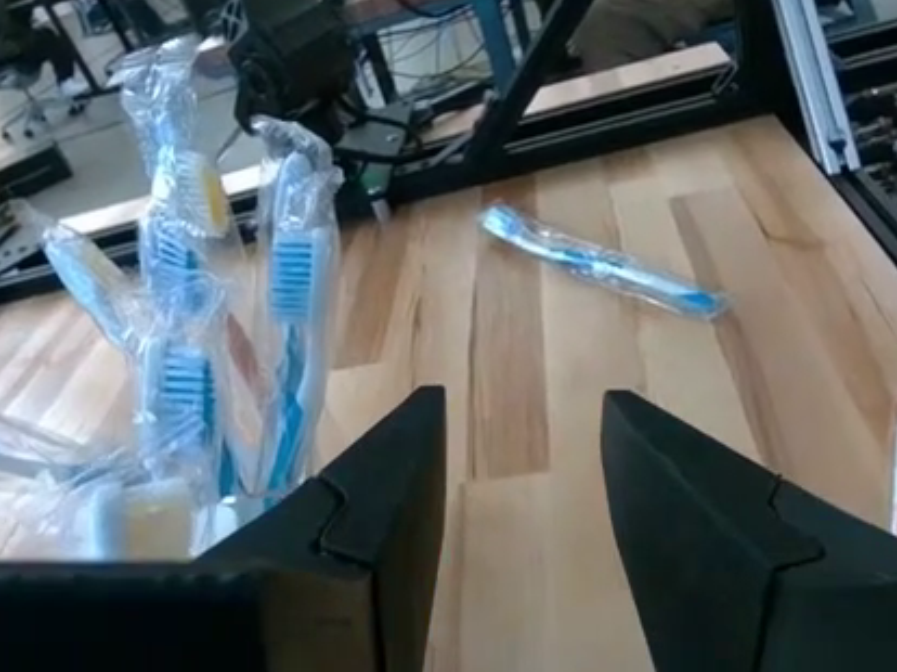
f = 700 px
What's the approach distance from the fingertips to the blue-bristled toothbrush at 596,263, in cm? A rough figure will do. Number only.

33

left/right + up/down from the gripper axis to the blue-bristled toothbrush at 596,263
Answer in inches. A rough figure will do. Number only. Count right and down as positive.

3, 3

